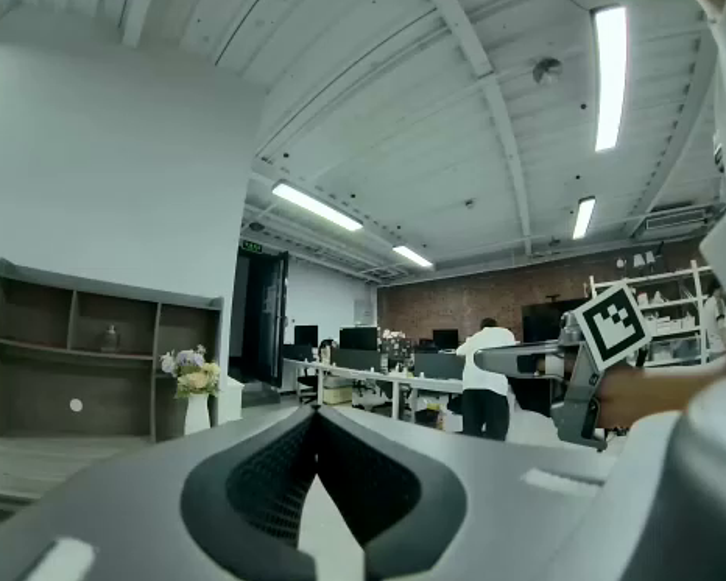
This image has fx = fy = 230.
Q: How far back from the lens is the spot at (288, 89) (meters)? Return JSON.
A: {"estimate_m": 1.34}
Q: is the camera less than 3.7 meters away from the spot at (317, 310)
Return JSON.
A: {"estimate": false}
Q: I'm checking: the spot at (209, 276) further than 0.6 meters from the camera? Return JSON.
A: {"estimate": true}
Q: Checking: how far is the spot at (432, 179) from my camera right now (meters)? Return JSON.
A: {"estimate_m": 2.54}
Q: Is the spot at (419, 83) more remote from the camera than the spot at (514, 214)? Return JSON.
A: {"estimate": false}
